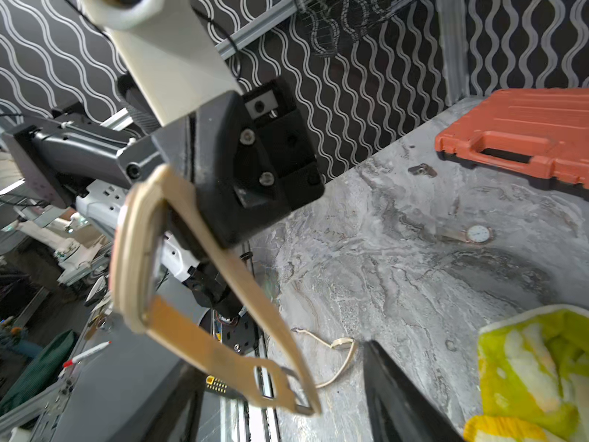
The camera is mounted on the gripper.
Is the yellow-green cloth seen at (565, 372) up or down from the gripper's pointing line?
Go down.
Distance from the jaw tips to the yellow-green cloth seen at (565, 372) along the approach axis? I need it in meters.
0.094 meters.
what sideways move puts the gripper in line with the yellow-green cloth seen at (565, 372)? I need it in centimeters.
About 27.5 centimeters to the right.
